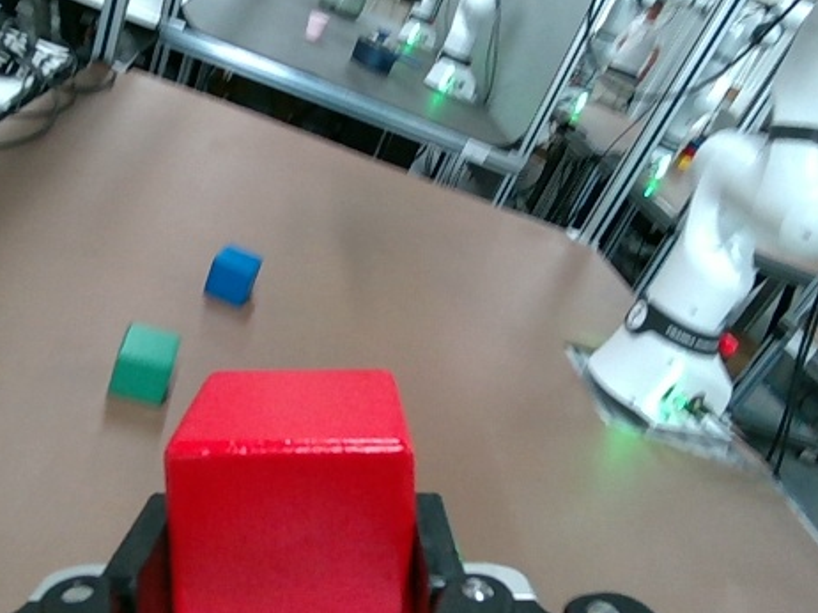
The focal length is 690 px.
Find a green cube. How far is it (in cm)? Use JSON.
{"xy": [147, 351], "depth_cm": 62.6}
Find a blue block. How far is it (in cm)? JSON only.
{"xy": [234, 270], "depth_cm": 81.4}
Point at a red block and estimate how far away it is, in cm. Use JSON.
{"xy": [289, 465], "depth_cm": 13.3}
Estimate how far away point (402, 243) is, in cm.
122.3
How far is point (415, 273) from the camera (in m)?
1.126
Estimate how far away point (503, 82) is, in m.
2.690
